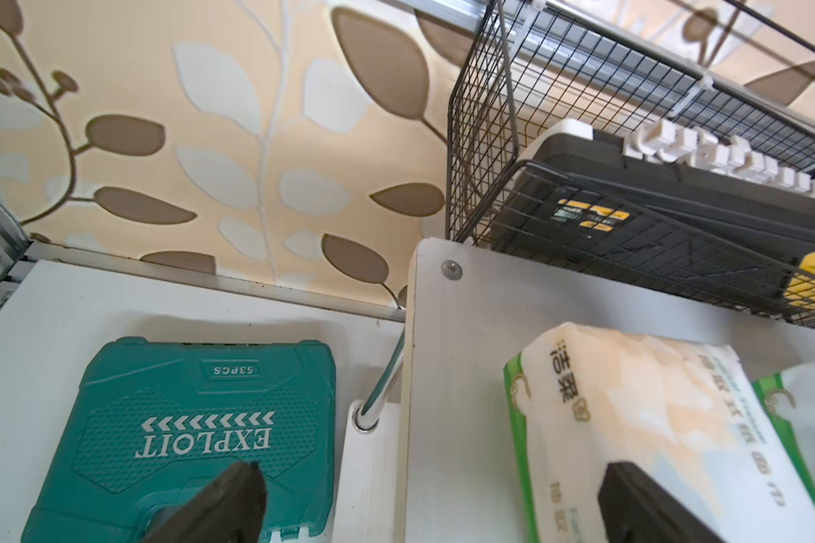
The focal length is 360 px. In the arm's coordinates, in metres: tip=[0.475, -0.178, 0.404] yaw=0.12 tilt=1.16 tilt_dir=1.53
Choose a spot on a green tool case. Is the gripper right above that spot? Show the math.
Green tool case: at (180, 408)
Spot straight below the gripper: (390, 505)
Offset right in the picture ~ -0.153 m
Offset up in the picture ~ 0.109 m
Picture right, in the arm's axes = (cos(yaw), sin(yaw)) = (cos(0.12), sin(0.12)) = (0.993, 0.120)
Picture up, in the arm's axes = (-sin(yaw), cos(yaw)) = (-0.120, 0.993)
Move = offset right * picture right + offset up * picture up = -0.153 * (0.993, 0.120) + 0.109 * (-0.120, 0.993) = (-0.165, 0.090) m
Target = tip + move = (0.475, -0.178) + (-0.165, 0.090) = (0.310, -0.088) m
Distance to move = sqrt((-0.165)**2 + 0.090**2) = 0.188 m
Lined up (within 0.02 m)? 0.188 >= 0.02, so no
